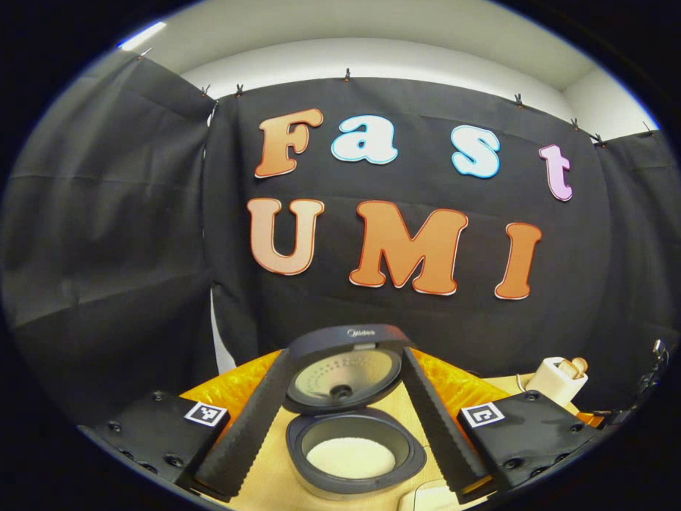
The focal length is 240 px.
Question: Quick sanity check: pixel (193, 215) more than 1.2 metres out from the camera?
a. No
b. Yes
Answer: a

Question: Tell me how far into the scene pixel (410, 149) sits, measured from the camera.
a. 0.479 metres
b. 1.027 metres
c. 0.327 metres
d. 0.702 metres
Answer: d

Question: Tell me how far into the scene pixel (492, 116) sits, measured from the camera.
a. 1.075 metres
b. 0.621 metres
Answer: b

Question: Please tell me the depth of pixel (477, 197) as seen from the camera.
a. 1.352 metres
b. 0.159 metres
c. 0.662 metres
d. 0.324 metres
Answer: c

